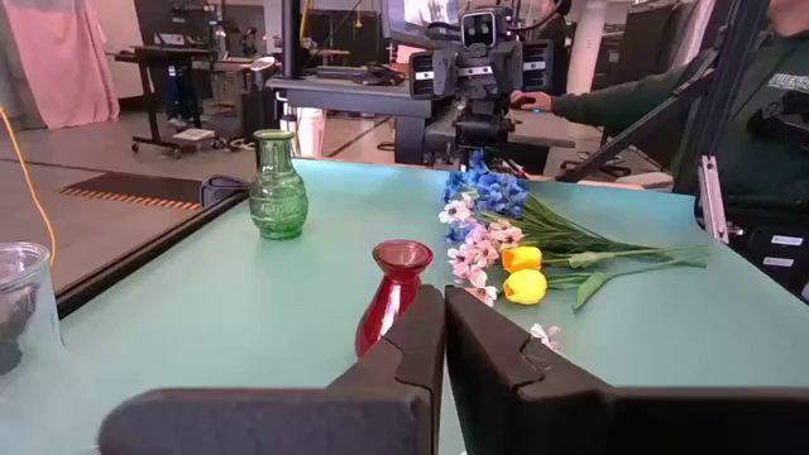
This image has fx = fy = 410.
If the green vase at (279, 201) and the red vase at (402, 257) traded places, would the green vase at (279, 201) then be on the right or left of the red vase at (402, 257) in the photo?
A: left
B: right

B: right

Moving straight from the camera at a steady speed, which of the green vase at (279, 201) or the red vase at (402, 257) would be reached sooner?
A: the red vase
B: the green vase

A: the red vase

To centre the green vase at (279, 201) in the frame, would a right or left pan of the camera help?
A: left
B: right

A: left

